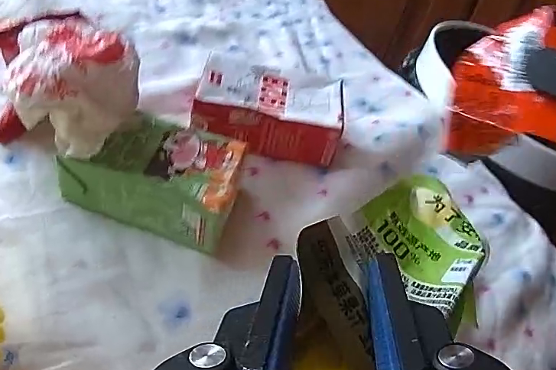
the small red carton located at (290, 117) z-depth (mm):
252
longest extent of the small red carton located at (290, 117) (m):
0.08
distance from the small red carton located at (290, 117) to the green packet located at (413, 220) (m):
0.11
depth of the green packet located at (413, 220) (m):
0.16
